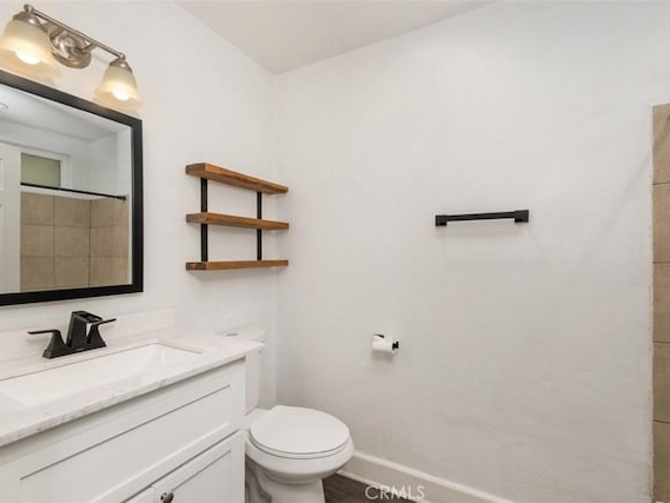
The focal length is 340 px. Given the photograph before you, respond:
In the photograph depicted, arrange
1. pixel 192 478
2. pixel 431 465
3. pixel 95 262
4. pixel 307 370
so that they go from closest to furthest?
pixel 192 478 < pixel 95 262 < pixel 431 465 < pixel 307 370

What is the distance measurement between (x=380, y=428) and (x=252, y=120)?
1.90 metres

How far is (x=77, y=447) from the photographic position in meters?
0.78

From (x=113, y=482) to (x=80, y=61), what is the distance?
4.41 ft

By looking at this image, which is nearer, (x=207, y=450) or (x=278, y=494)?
(x=207, y=450)

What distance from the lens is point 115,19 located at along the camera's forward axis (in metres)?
1.38

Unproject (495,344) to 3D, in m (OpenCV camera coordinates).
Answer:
(0.75, 0.43, 1.55)

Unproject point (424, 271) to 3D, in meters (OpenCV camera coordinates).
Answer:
(0.46, 0.10, 1.71)

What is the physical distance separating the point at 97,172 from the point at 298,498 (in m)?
1.53

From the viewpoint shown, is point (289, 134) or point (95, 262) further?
point (289, 134)

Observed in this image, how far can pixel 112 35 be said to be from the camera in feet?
4.48

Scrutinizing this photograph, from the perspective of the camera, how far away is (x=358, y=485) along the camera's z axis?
1808 mm

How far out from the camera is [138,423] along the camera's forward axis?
0.90 meters

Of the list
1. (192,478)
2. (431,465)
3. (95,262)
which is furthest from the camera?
(431,465)

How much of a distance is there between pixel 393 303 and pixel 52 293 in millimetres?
1420

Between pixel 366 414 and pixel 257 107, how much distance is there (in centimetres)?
190

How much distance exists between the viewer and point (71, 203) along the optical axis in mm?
1251

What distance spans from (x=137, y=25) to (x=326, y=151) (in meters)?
1.02

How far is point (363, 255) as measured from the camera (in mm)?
1881

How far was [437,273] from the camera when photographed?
1682mm

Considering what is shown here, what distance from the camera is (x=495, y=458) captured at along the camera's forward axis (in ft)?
5.06

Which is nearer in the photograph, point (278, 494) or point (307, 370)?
point (278, 494)

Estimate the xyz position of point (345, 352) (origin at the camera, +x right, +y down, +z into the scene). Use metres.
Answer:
(0.06, 0.58, 1.94)
